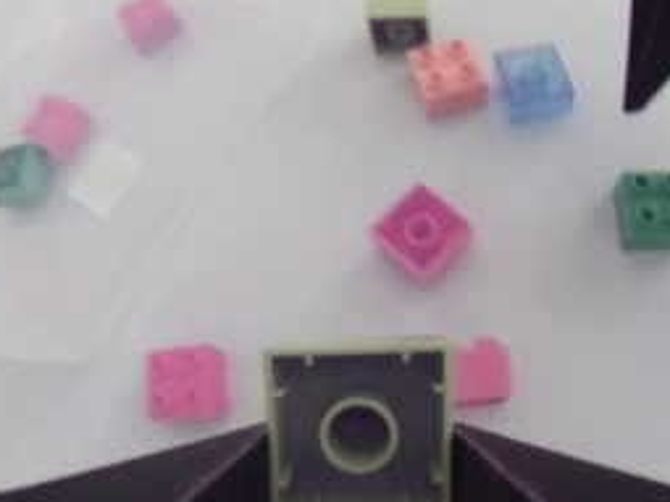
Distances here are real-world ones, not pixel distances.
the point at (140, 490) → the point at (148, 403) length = 0.20 m
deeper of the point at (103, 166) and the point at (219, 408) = the point at (103, 166)
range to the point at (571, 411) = 0.23 m
